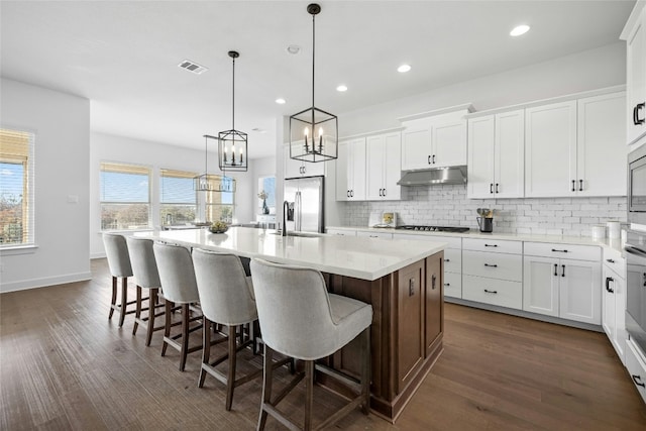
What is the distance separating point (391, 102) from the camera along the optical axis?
4785 millimetres

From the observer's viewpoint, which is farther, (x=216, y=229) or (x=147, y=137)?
(x=147, y=137)

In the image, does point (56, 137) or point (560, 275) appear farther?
point (56, 137)

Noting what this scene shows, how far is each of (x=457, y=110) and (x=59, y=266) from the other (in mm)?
6352

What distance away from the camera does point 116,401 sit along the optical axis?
71.6 inches

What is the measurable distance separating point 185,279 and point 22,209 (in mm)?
4130

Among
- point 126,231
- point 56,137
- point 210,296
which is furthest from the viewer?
point 126,231

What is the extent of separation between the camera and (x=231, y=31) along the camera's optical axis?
9.51ft

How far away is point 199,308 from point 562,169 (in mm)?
4313

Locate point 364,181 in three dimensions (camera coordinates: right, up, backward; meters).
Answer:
(0.69, 0.57, -4.79)

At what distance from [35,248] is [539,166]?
22.8ft

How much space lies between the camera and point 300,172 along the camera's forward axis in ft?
17.1

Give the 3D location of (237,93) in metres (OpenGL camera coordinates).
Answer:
(-1.31, 1.88, -4.45)

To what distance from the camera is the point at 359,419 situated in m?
1.67

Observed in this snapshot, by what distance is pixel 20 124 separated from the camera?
418cm

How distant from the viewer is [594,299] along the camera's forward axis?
2752 millimetres

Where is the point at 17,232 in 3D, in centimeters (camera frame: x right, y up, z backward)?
(-448, -25, -425)

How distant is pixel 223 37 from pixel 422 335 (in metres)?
3.34

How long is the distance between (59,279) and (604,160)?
24.2 feet

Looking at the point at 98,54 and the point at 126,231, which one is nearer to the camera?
the point at 98,54

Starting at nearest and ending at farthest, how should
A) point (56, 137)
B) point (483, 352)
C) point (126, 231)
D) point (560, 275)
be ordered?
point (483, 352) < point (560, 275) < point (56, 137) < point (126, 231)

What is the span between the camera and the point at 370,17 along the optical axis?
106 inches

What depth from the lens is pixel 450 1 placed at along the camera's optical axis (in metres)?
2.47
